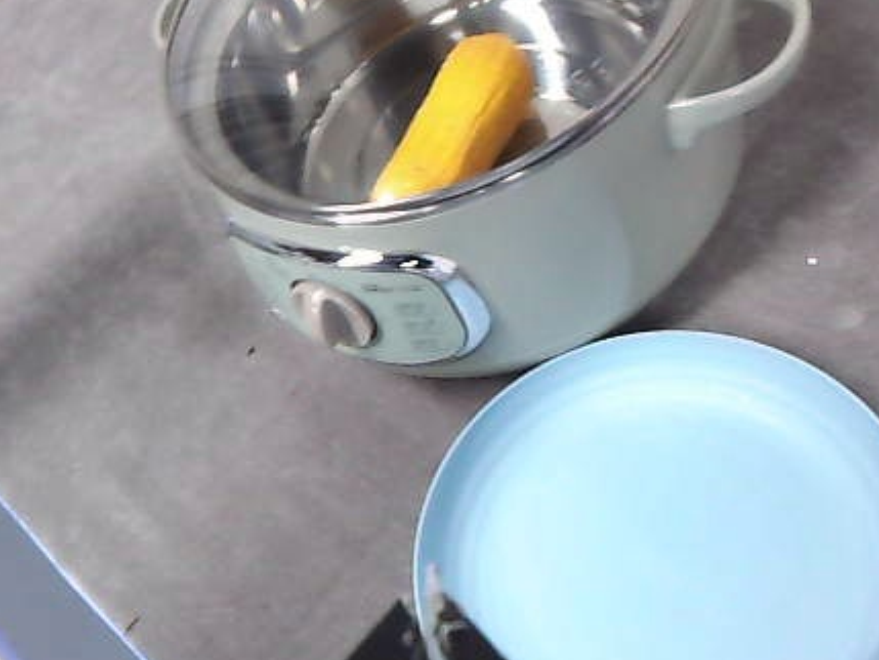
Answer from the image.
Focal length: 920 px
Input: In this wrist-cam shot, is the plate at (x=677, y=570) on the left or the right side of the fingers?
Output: Right
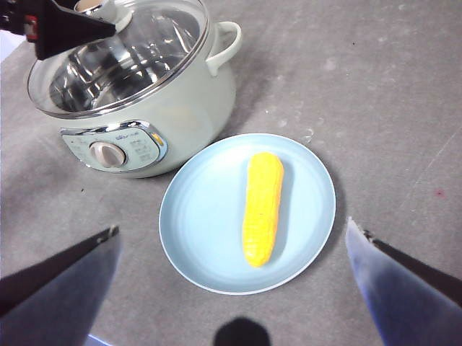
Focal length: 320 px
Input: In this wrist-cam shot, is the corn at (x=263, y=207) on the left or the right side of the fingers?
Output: Right
